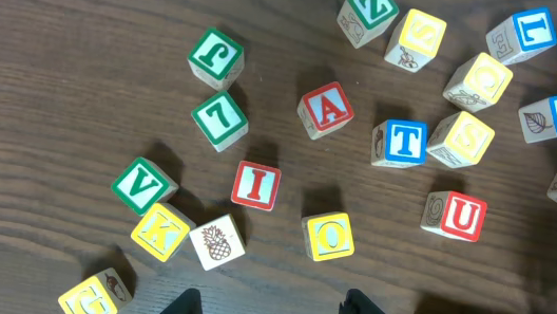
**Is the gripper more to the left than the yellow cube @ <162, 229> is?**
No

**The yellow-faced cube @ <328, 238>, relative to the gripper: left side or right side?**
Right

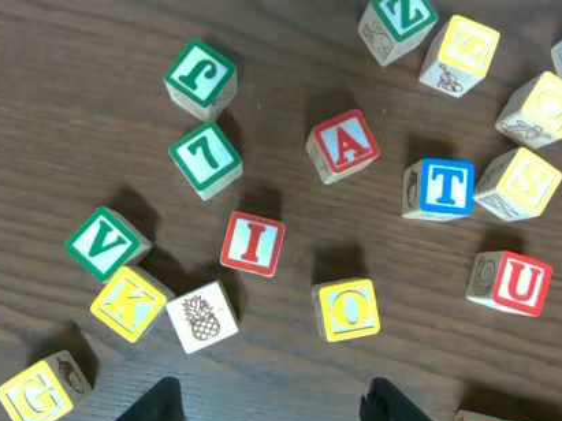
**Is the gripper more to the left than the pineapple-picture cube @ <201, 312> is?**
No

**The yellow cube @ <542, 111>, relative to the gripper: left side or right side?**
Right

